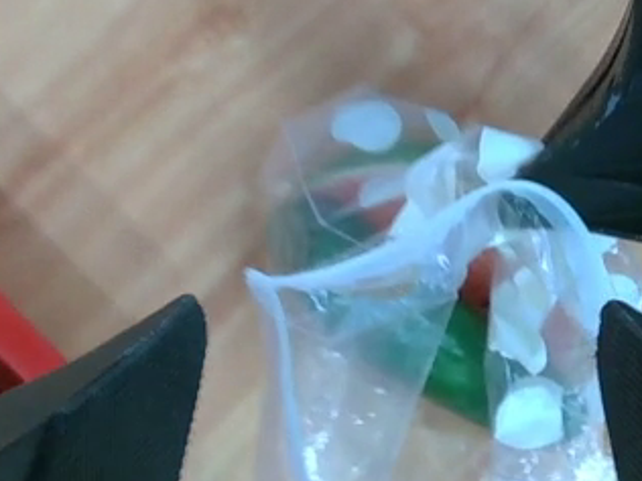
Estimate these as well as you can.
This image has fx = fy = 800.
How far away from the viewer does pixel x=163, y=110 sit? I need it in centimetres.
37.0cm

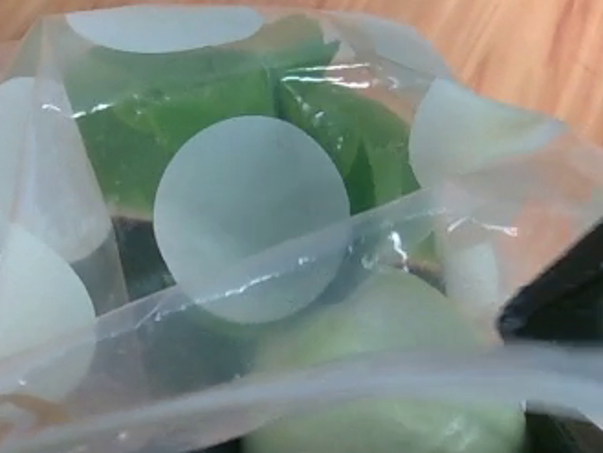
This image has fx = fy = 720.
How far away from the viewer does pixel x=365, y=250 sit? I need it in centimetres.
10.7cm

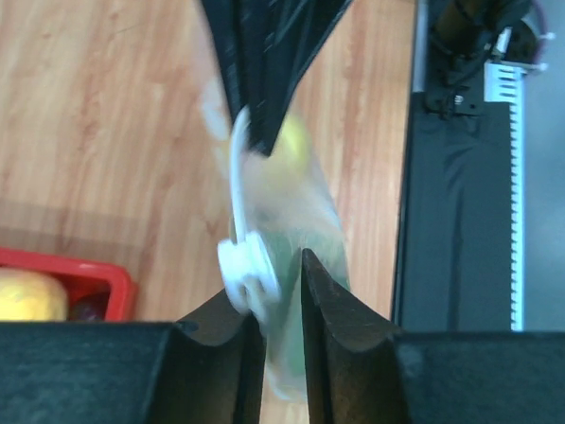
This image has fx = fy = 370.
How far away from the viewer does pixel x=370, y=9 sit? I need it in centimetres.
45.5cm

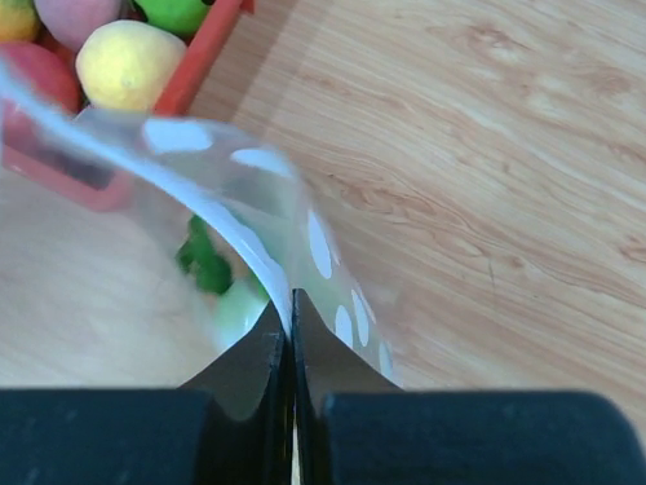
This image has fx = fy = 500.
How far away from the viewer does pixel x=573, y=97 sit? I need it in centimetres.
46.2cm

